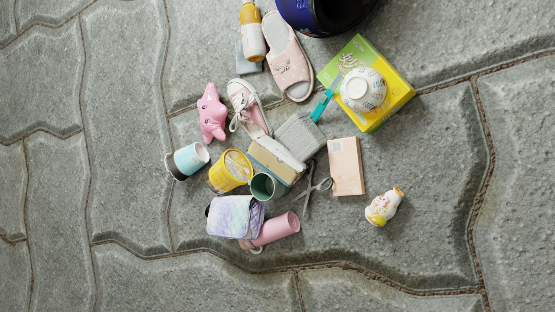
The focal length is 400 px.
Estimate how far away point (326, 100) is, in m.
1.05
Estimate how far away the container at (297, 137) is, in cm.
110.7
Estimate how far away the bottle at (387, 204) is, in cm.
101.2
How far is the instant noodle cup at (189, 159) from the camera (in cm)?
133.5
